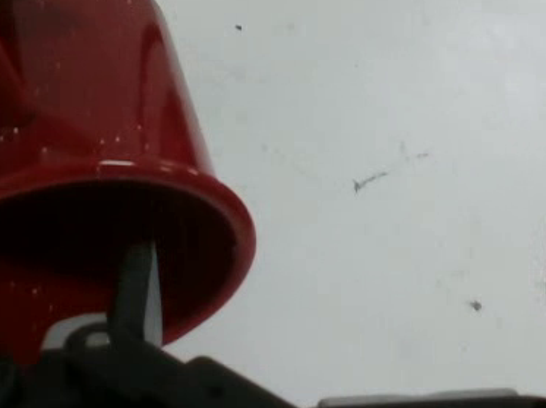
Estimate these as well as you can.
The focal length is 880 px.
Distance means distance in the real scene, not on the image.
**How far from the point at 297,277 is the point at 280,223? Roughly is fine.**
3 centimeters

**distance from camera to the point at 297,277?
Options: 79 centimeters | 37 centimeters | 8 centimeters | 17 centimeters**
37 centimeters

**Give the depth of the point at 330,265 relative to the camera.
Options: 4 centimeters | 38 centimeters | 18 centimeters | 8 centimeters**
38 centimeters

**Is the point at 155,165 nearer than 30 centimeters to the camera or not?
Options: Yes | No**
Yes

